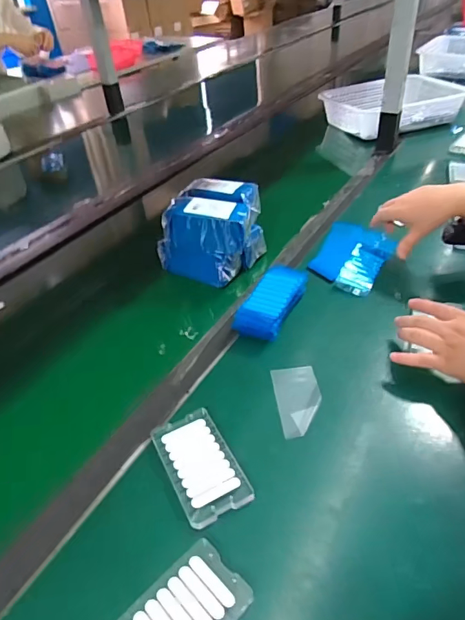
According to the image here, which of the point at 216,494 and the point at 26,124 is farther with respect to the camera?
the point at 26,124

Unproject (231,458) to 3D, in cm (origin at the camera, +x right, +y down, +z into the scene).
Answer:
(-0.1, 15.9, 46.2)

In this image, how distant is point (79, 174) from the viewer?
260.4 centimetres

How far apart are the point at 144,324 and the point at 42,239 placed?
36.1 centimetres

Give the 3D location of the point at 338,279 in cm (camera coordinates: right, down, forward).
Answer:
(16.8, -4.7, 68.9)

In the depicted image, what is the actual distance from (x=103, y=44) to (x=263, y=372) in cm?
120.8

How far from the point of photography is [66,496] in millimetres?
456

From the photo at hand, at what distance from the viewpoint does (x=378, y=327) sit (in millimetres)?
614

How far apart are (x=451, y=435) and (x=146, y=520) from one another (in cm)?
33.0

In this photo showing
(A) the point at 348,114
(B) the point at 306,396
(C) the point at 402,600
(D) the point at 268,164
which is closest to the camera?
(C) the point at 402,600

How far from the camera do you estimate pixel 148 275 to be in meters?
0.756

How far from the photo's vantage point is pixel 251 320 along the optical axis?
0.609 m

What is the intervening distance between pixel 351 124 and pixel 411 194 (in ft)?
1.839

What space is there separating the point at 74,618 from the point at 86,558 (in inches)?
1.84

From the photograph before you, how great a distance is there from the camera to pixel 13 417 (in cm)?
54.2

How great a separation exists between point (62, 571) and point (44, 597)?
0.076 feet

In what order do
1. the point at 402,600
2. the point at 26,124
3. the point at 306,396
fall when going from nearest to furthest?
the point at 402,600
the point at 306,396
the point at 26,124

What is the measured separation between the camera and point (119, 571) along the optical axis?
1.301 ft

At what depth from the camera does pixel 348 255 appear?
0.744 metres

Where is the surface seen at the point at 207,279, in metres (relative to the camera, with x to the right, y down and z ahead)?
(-0.040, -0.048, 0.713)

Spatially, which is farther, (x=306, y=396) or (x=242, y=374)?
(x=242, y=374)

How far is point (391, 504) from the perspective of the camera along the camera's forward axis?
0.428 metres

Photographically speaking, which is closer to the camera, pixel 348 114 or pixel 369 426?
pixel 369 426
